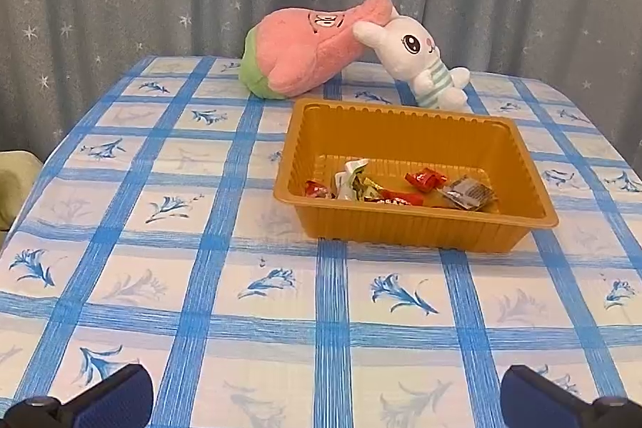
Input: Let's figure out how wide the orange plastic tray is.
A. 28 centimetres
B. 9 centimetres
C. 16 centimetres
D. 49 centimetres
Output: A
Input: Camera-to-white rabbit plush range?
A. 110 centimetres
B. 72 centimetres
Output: B
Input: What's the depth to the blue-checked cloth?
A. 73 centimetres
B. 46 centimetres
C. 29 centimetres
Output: B
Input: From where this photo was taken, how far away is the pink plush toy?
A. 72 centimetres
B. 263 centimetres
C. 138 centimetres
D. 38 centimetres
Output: A
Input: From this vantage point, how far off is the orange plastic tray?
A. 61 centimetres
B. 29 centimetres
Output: A
